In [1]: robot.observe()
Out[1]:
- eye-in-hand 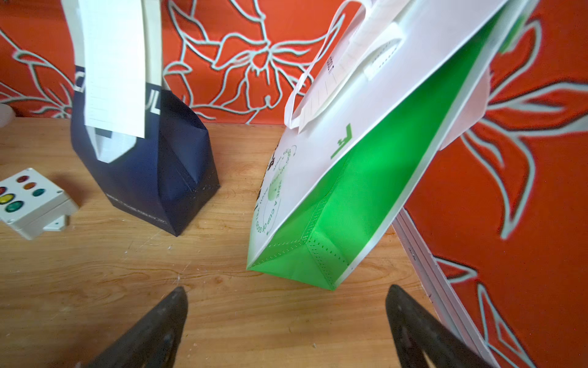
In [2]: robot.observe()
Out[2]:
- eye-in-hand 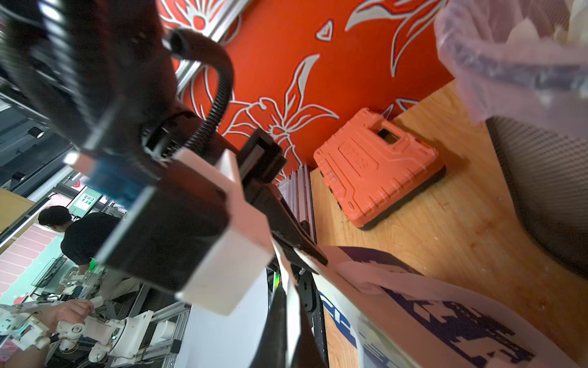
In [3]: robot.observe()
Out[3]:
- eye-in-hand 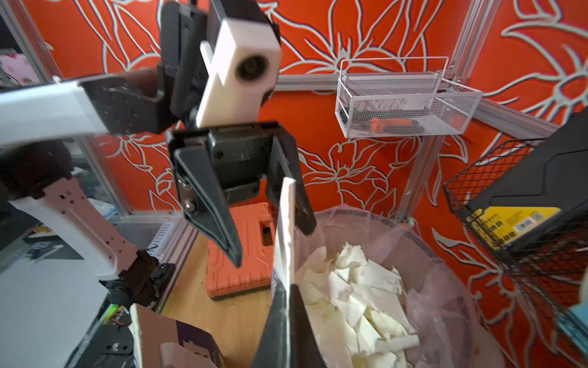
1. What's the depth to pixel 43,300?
The picture puts pixel 43,300 at a depth of 0.517 meters.
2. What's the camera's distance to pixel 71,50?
As far as I can tell, pixel 71,50 is 0.507 meters from the camera.
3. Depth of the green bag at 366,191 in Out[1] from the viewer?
The distance between the lens and the green bag at 366,191 in Out[1] is 0.167 meters.
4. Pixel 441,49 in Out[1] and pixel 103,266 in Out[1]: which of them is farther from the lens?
Comparing how far pixel 441,49 in Out[1] and pixel 103,266 in Out[1] are from the camera, the farther is pixel 103,266 in Out[1].
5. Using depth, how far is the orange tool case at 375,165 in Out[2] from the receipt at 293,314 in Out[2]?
Measured in 3D, the distance from the orange tool case at 375,165 in Out[2] to the receipt at 293,314 in Out[2] is 0.391 meters.
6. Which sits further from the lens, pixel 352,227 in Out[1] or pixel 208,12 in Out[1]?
Depth comparison of pixel 208,12 in Out[1] and pixel 352,227 in Out[1]: the farther is pixel 208,12 in Out[1].
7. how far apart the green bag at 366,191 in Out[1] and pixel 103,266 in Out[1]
Taking depth into account, the green bag at 366,191 in Out[1] and pixel 103,266 in Out[1] are 0.309 meters apart.
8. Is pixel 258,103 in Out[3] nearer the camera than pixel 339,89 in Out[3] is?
Yep
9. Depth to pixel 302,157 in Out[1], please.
In camera coordinates, pixel 302,157 in Out[1] has a depth of 0.184 meters.
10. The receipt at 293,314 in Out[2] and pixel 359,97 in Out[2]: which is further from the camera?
Of the pair the receipt at 293,314 in Out[2] and pixel 359,97 in Out[2], the one farther out is pixel 359,97 in Out[2].
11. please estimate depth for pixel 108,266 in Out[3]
Pixel 108,266 in Out[3] appears at a camera distance of 0.398 meters.
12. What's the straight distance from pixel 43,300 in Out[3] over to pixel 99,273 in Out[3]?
The distance of pixel 43,300 in Out[3] from pixel 99,273 in Out[3] is about 0.295 meters.
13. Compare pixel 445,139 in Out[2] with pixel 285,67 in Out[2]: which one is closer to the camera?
Between pixel 445,139 in Out[2] and pixel 285,67 in Out[2], the one that comes first in depth is pixel 445,139 in Out[2].
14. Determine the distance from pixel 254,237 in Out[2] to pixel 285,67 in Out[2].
The vector from pixel 254,237 in Out[2] to pixel 285,67 in Out[2] has a length of 0.521 meters.
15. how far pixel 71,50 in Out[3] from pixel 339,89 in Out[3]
Taking depth into account, pixel 71,50 in Out[3] and pixel 339,89 in Out[3] are 0.670 meters apart.
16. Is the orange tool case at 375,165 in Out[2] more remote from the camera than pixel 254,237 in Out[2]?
Yep
